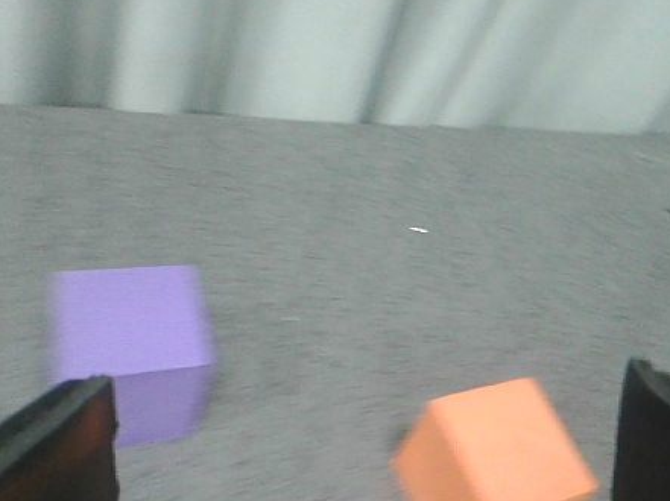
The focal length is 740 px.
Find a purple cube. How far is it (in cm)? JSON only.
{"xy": [131, 325], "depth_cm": 33.1}
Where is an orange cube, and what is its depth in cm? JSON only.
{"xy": [493, 472], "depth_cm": 32.7}
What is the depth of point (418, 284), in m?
0.49
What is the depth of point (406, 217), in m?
0.53
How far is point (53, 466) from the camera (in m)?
0.08
